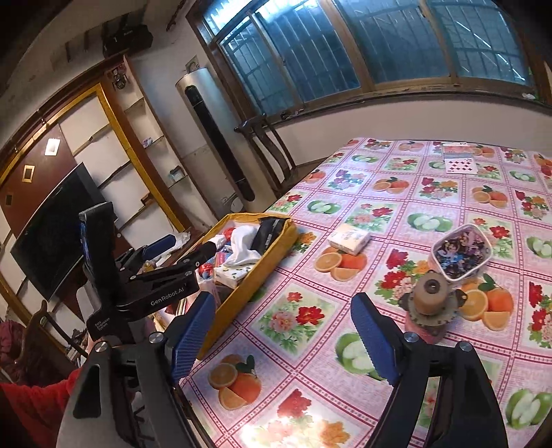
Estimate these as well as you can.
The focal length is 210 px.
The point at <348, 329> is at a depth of 24.4 cm.
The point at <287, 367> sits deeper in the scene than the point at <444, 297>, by 10.0 cm.
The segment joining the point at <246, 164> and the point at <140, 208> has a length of 117.5 cm.
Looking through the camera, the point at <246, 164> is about 201.2 cm away.
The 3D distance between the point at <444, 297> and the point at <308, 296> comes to 20.9 cm.
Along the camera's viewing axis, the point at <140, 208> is 177.9 cm out.
